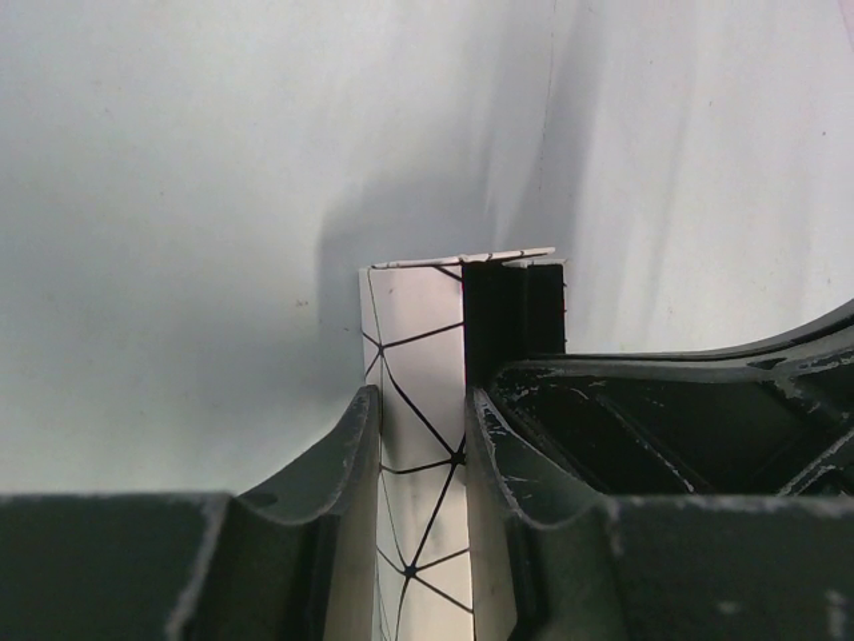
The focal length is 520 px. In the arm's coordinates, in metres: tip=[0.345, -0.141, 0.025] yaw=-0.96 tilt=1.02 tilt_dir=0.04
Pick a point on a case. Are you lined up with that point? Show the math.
Case: at (414, 334)
Where the gripper would land if lowered straight down: (425, 386)
Offset right in the image: about -0.009 m
Offset up in the image: about 0.016 m
Image right, in the arm's axes = (cos(yaw), sin(yaw)) = (cos(-0.96), sin(-0.96)) = (0.574, -0.819)
Image up, in the arm's axes = (-sin(yaw), cos(yaw)) = (0.819, 0.574)
Move = offset right * image right + offset up * image up = -0.009 * (0.574, -0.819) + 0.016 * (0.819, 0.574) = (0.008, 0.017) m
Target = tip + move = (0.345, -0.141) + (0.008, 0.017) = (0.353, -0.124) m
Distance to move = sqrt(0.008^2 + 0.017^2) = 0.019 m
Lined up (within 0.02 m)? 0.019 < 0.02, so yes
